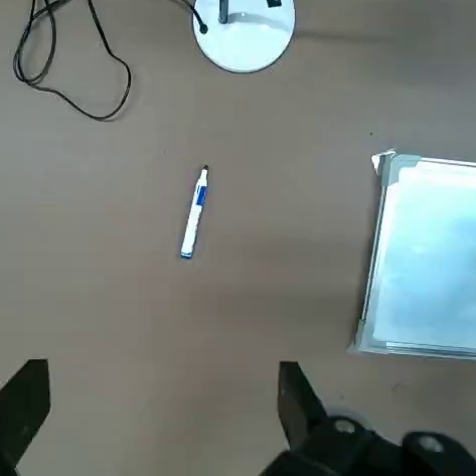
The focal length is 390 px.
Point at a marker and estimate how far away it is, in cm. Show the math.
Location: (201, 184)
Edges: (185, 258), (206, 165)
Span in the image = √((206 − 185)² + (258 − 165)²) = 95 px
True span ≈ 13.6 cm
Depth = focal length × true span / span in the image = 390 × 13.6 / 95 = 55.8 cm
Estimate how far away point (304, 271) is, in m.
0.580
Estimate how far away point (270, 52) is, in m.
0.534
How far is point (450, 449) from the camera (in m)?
0.087
